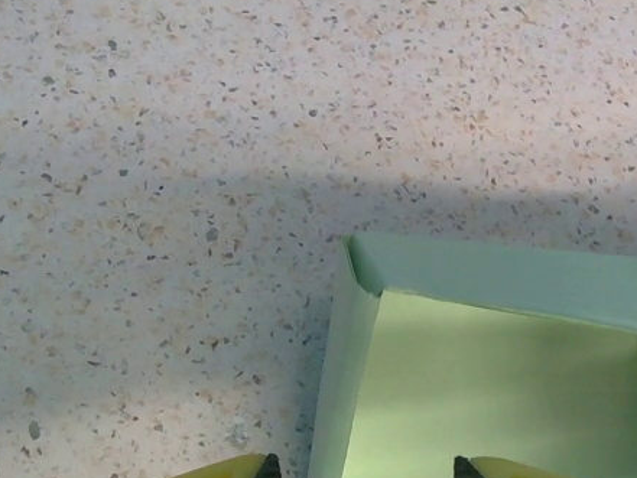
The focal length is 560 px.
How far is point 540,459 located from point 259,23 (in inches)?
7.82

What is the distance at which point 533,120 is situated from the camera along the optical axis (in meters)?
0.236

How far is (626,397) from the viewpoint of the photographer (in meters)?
0.186

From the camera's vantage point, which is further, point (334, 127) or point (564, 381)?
point (334, 127)

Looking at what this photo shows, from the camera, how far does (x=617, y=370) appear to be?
0.607ft

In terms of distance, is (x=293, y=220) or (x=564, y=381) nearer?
(x=564, y=381)

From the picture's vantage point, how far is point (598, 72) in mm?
247

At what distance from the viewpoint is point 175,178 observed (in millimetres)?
212

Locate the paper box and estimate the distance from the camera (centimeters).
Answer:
(507, 381), 18.4 centimeters

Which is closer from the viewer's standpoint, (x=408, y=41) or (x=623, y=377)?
(x=623, y=377)

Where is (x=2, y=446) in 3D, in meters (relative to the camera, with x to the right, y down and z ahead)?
(-0.100, 0.066, 0.180)

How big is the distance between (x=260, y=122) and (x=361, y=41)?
2.23 inches

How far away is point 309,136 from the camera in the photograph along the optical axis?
0.730 feet

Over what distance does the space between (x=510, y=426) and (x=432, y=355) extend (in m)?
0.039

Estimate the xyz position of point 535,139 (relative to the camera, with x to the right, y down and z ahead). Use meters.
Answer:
(0.091, -0.042, 0.233)

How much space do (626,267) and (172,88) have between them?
0.563 ft

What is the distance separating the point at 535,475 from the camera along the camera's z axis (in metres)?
0.076

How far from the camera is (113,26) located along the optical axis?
22.7 cm
